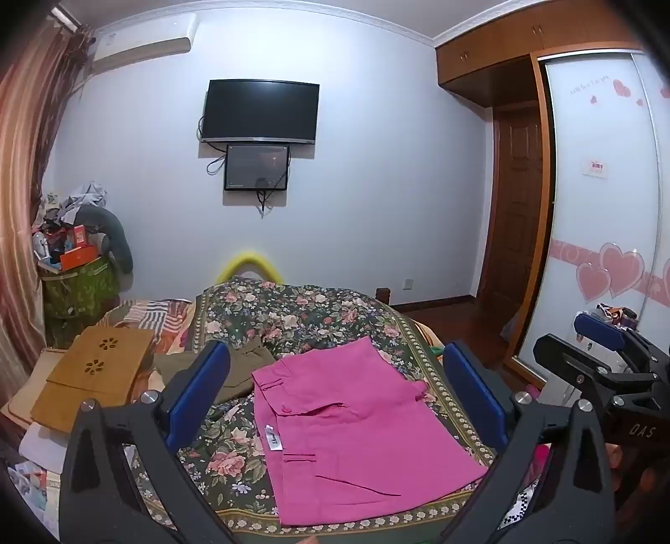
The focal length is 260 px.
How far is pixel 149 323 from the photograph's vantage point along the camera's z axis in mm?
850

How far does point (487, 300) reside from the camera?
233.8 centimetres

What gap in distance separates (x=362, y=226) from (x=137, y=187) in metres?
1.667

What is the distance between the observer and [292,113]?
1438 mm

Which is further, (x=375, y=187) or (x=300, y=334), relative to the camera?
(x=375, y=187)

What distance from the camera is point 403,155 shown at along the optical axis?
1850 millimetres

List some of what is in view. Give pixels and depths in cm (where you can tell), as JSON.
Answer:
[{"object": "wooden lap tray", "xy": [92, 377]}, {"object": "olive garment", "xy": [239, 368], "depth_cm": 61.6}, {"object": "floral bedspread", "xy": [235, 456], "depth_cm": 31.1}, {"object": "pink pants", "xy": [360, 435], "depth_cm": 37.6}, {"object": "television", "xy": [260, 112], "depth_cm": 136.8}]

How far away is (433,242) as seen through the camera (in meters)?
2.184

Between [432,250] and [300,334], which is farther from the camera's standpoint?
[432,250]

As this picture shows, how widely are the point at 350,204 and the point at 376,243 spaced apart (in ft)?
1.233

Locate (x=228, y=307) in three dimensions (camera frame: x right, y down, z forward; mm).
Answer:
(-379, 131, 841)

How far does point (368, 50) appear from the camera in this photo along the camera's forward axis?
148.2cm

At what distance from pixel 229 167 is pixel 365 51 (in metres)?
1.416

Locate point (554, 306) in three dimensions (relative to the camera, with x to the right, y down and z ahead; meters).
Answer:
(1.258, 0.208, 1.075)

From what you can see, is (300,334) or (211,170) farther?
(211,170)

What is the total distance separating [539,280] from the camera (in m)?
1.183

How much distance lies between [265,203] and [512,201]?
7.087ft

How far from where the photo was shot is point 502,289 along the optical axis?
7.013 feet
